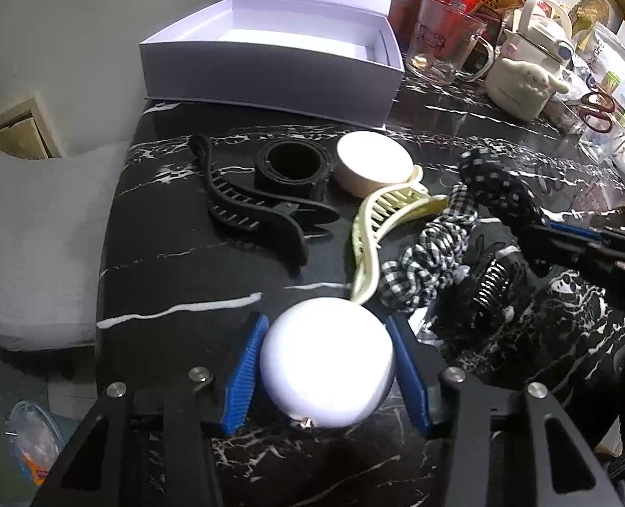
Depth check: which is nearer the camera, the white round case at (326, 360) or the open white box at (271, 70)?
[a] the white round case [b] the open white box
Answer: [a] the white round case
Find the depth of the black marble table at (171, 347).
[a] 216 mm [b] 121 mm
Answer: [b] 121 mm
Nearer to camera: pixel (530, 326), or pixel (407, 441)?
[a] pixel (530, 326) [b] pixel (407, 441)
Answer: [b] pixel (407, 441)
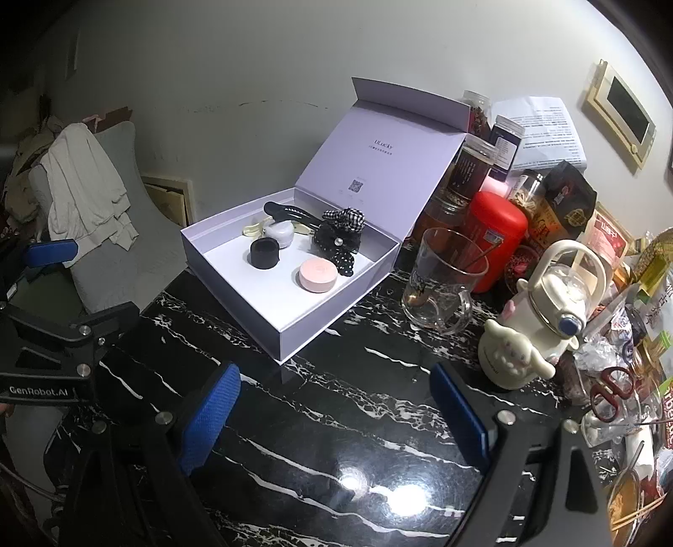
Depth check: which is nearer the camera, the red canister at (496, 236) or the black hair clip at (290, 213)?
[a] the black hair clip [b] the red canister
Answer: [b] the red canister
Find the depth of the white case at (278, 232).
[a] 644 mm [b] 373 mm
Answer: [b] 373 mm
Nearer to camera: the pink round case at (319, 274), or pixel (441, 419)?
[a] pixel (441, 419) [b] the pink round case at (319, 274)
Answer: [a] pixel (441, 419)
